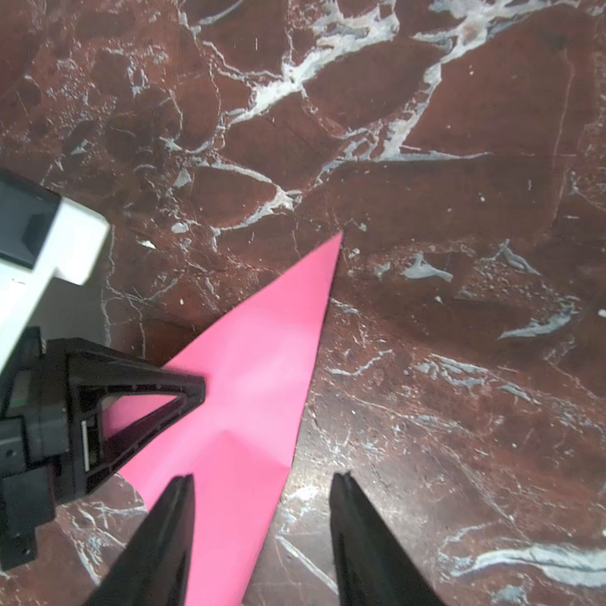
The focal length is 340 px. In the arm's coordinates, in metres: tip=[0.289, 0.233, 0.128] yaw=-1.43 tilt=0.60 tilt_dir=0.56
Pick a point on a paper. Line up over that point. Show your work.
Paper: pixel (233, 443)
Where the gripper would land: (312, 403)
Offset right in the image ≈ -0.051 m
Offset up in the image ≈ -0.026 m
Image right, in the arm's axes = (cos(yaw), sin(yaw)) = (cos(-1.43), sin(-1.43)) = (0.140, -0.990)
Image up, in the arm's axes = (-sin(yaw), cos(yaw)) = (0.990, 0.140)
Move = offset right × image right + offset up × image up = -0.051 × (0.140, -0.990) + (-0.026) × (0.990, 0.140) = (-0.033, 0.047) m
Target = tip + move = (0.289, 0.233) + (-0.033, 0.047) = (0.256, 0.280) m
Length of the move = √((-0.033)² + 0.047²) = 0.057 m
Already lined up (within 0.02 m)? 0.057 ≥ 0.02, so no
